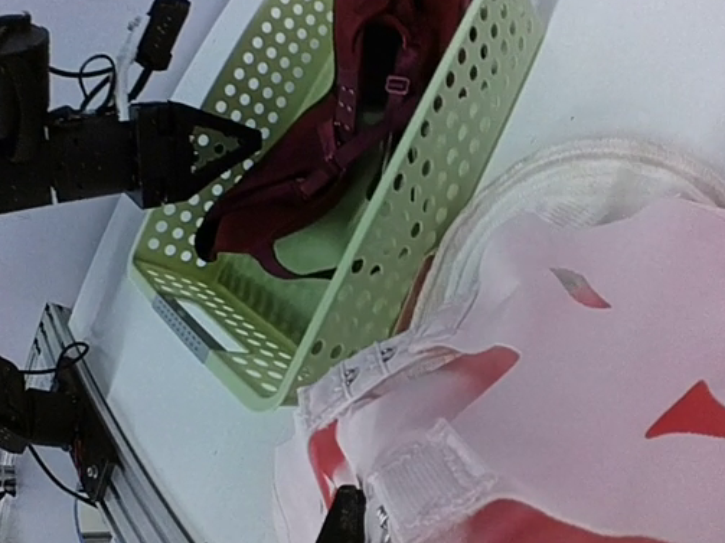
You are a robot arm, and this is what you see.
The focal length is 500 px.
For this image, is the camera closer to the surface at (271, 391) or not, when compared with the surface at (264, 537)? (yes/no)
yes

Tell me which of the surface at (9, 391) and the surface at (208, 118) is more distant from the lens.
the surface at (9, 391)

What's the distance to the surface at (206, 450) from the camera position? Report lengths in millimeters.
about 368 mm

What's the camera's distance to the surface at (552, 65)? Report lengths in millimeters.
about 276 mm

